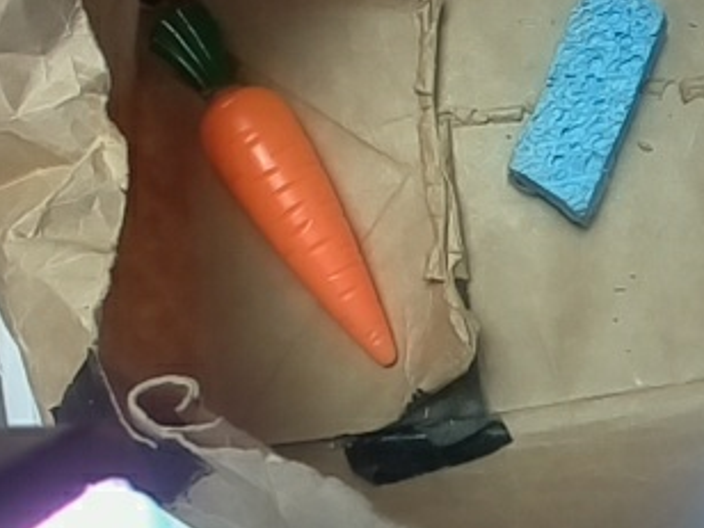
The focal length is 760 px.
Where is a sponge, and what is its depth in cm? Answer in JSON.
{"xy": [613, 40], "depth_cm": 21.3}
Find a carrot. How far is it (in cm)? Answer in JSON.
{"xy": [261, 154], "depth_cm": 22.5}
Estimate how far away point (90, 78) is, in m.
0.153
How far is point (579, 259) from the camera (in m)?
0.228
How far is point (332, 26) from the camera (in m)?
0.243
